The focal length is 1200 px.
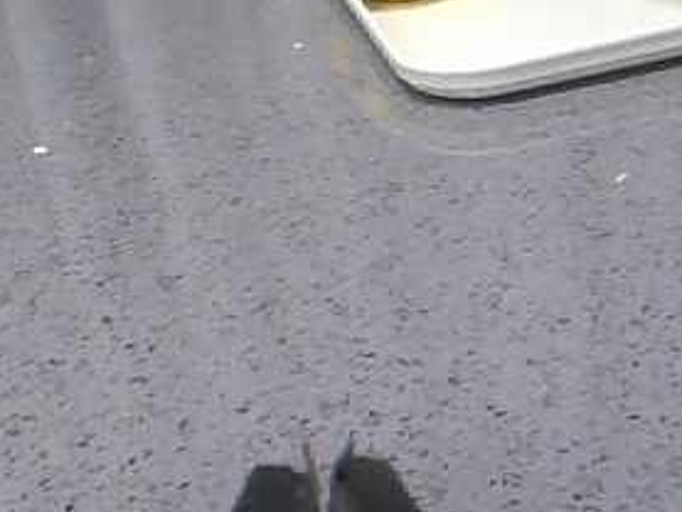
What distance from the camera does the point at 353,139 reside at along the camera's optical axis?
0.398m

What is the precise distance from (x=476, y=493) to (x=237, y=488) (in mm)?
48

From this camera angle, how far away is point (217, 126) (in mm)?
429

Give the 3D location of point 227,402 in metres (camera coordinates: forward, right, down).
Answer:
(0.267, -0.025, 0.033)

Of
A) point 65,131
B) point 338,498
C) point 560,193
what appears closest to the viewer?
point 338,498

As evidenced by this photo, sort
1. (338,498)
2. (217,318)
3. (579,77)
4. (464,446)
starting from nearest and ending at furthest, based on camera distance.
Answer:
(338,498), (464,446), (217,318), (579,77)

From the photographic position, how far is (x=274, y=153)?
1.306 ft

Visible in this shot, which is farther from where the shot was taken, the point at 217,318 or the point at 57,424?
the point at 217,318

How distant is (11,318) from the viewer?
323 millimetres

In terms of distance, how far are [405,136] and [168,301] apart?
0.113 metres

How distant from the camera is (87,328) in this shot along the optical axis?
310 millimetres

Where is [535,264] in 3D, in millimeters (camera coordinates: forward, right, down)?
(299, 48, 2)

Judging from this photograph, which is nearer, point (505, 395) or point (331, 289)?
point (505, 395)

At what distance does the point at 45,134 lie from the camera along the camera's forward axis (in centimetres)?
45.5

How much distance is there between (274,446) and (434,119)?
180 millimetres

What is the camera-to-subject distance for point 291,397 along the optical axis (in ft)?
0.868

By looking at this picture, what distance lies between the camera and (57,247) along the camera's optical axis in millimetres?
359

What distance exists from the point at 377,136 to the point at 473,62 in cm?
6.5

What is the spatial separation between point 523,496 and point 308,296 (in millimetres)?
96

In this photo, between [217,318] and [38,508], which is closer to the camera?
[38,508]

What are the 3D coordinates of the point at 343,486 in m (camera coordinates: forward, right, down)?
(0.112, 0.000, 0.021)

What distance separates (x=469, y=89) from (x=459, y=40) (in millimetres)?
71

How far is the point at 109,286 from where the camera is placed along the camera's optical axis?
32.9 cm
